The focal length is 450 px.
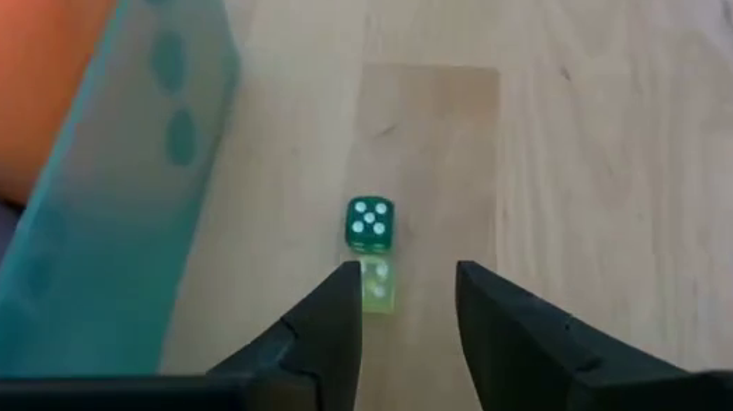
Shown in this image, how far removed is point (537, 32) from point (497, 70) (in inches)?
0.83

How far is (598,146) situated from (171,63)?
0.124 meters

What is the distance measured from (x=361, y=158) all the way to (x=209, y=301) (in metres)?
0.062

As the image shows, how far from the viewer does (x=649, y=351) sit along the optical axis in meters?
0.117

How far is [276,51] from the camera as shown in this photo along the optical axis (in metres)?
0.161

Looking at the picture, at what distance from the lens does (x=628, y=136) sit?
0.138 m

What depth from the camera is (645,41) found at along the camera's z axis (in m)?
0.149

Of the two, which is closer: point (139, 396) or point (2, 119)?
point (139, 396)

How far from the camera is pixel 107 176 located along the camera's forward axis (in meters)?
0.094

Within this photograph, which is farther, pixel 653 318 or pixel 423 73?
pixel 423 73

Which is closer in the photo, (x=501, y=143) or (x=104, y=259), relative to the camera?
(x=104, y=259)

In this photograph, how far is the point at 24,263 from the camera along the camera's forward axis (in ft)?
0.243

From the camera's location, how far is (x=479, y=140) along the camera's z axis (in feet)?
0.466

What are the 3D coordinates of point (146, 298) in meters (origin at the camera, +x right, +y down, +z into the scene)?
(-0.057, 0.024, 0.116)

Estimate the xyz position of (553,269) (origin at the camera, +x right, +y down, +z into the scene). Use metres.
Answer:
(0.052, 0.018, 0.127)

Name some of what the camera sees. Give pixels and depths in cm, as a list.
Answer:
- teal tray (126, 222): 10.3 cm
- dark green die (369, 222): 12.8 cm
- pale yellow-green die (376, 285): 12.8 cm

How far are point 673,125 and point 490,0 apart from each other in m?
0.073

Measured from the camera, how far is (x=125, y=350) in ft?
0.356
